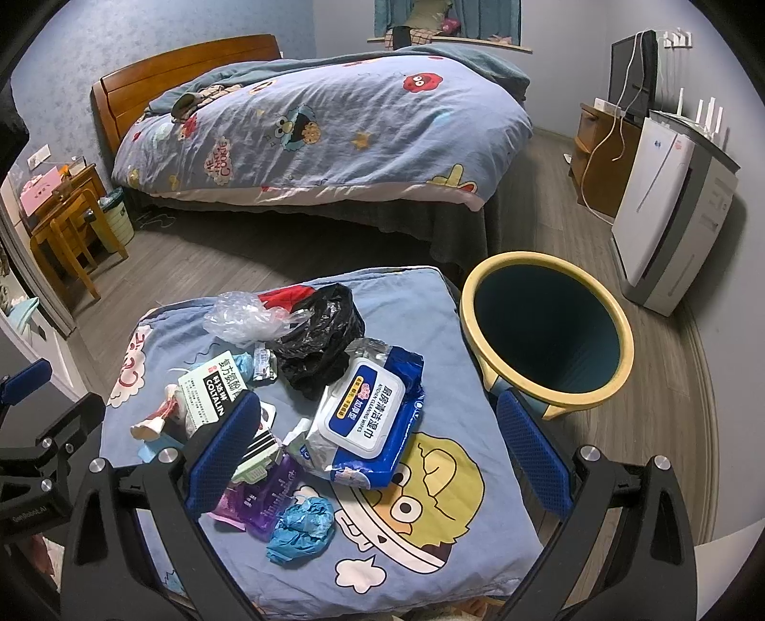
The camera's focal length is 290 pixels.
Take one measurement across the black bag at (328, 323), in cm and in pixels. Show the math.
Physical span ≈ 11.9 cm
Edges: (290, 384), (350, 290)
Apparent span = √((350 − 290)² + (384 − 290)²) = 112 px
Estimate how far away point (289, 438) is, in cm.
26.4
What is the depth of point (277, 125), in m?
0.604
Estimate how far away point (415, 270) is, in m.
0.439
